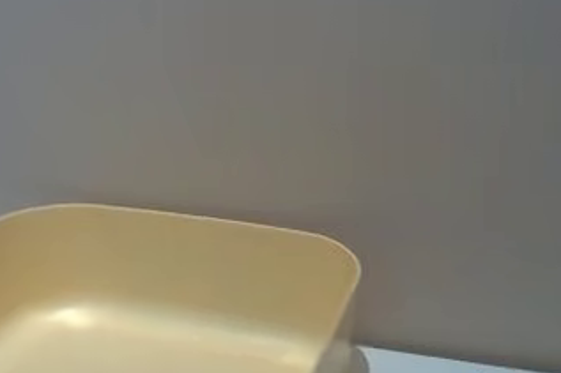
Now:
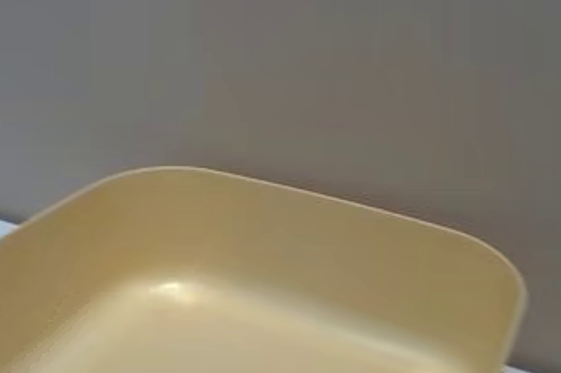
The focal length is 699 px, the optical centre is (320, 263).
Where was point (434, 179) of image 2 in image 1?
[284, 195]
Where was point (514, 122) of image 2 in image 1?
[340, 143]
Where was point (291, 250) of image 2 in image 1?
[171, 267]
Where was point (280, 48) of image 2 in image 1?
[149, 97]
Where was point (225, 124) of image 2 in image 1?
[107, 165]
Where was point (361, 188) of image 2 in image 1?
[227, 209]
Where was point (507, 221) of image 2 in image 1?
[346, 225]
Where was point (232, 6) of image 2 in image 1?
[106, 65]
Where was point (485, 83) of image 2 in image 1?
[314, 113]
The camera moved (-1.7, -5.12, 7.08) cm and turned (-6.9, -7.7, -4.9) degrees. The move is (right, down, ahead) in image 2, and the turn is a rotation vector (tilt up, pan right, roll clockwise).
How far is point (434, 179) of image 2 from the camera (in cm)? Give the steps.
Same point in image 1: (284, 195)
Lens distortion: small
Without the rotation = (284, 195) rotated by (6.9, 7.7, 4.9) degrees = (388, 109)
Parallax in y = 109 - 179 = -70 px
Pixels from centre = 109 - 263 = -154 px
Depth = (focal length × move down - pixels from centre × move ahead) / parallax = (699 × (-5.12) - (-154) × 7.08) / (-70) = (-3578.88 - (-1090.32)) / (-70) = -2488.56 / (-70) = 35.6 cm
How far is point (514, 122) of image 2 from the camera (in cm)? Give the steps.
Same point in image 1: (340, 143)
Lens distortion: small
Without the rotation = (340, 143) rotated by (6.9, 7.7, 4.9) degrees = (451, 58)
Parallax in y = 58 - 122 = -64 px
Pixels from centre = 58 - 263 = -205 px
Depth = (focal length × move down - pixels from centre × move ahead) / parallax = (699 × (-5.12) - (-205) × 7.08) / (-64) = (-3578.88 - (-1451.4)) / (-64) = -2127.48 / (-64) = 33.2 cm
